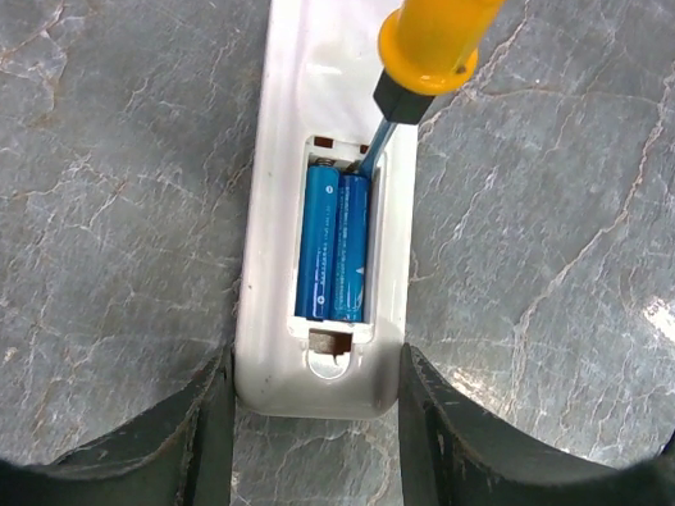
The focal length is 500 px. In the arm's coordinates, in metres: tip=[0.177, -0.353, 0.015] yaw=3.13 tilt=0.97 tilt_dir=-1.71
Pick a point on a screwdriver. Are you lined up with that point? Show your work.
Screwdriver: at (429, 39)
Where the gripper would land if lowered vertically: (320, 362)
Error right in the picture ≈ 0.005 m
Error up in the picture ≈ 0.057 m
Picture right, in the arm's axes = (cos(yaw), sin(yaw)) = (cos(3.13), sin(3.13)) = (-1.000, 0.012)
Picture up, in the arm's axes = (-sin(yaw), cos(yaw)) = (-0.012, -1.000)
Move = error right * picture right + error up * picture up = 0.005 * (-1.000, 0.012) + 0.057 * (-0.012, -1.000) = (-0.006, -0.057) m
Goal = tip + move = (0.177, -0.353) + (-0.006, -0.057) = (0.171, -0.410) m
Distance to move = sqrt((-0.006)^2 + (-0.057)^2) = 0.057 m
Lined up (within 0.02 m)? 0.057 >= 0.02, so no
